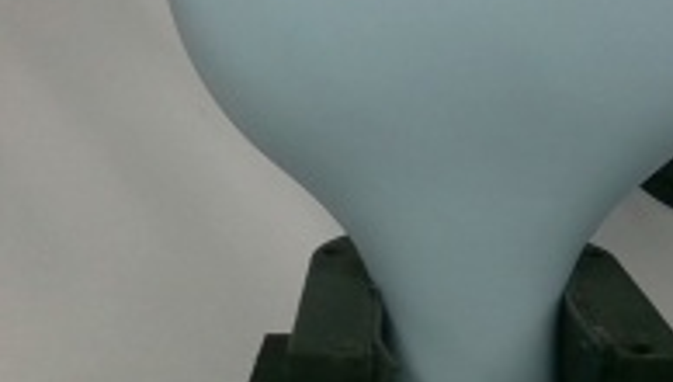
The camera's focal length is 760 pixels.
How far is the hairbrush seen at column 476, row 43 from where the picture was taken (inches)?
2.6
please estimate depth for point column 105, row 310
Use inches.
8.0
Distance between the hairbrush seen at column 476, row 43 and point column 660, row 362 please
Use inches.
1.3
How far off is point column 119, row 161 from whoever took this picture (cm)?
23.3
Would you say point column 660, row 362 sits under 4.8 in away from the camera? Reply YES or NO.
YES
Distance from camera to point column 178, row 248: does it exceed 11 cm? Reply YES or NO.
YES
